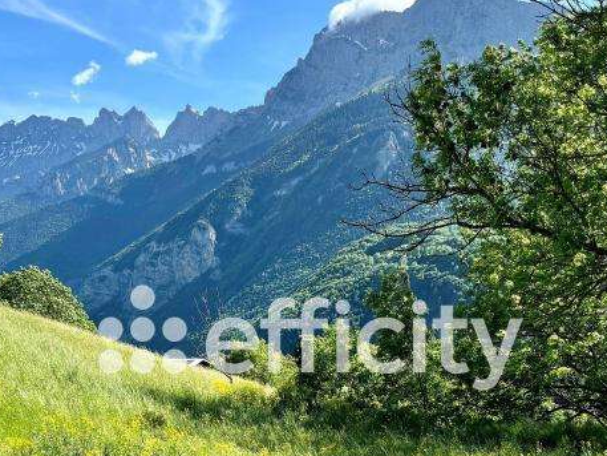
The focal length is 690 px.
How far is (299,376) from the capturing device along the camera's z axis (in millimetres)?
24945

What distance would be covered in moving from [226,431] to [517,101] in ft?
32.6

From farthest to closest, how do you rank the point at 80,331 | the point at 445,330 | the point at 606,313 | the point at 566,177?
the point at 80,331
the point at 445,330
the point at 606,313
the point at 566,177

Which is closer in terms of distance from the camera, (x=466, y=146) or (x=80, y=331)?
(x=466, y=146)

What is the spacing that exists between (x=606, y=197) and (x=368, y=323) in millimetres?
11529

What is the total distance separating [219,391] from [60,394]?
7.08 meters

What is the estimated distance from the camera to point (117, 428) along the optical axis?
1387 cm

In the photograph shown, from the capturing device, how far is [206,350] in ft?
113

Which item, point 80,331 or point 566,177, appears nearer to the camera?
point 566,177

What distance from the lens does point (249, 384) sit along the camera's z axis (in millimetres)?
26397

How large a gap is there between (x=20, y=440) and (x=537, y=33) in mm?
11672

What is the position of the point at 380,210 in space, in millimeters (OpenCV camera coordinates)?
(1408, -246, 12749)

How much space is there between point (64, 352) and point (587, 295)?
16.0 m

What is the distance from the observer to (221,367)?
105ft

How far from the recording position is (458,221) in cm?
1243

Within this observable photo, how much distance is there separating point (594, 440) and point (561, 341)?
418cm

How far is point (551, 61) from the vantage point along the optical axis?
41.8ft

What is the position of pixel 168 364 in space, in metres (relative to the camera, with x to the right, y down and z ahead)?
(-5.24, 5.37, 26.17)

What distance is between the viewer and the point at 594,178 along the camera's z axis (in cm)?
1138

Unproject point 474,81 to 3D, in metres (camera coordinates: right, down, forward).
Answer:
(2.93, -2.40, 12.26)

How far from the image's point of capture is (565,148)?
41.9ft

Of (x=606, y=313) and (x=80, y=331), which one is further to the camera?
(x=80, y=331)

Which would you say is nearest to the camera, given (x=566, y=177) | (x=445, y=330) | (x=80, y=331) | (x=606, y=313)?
(x=566, y=177)
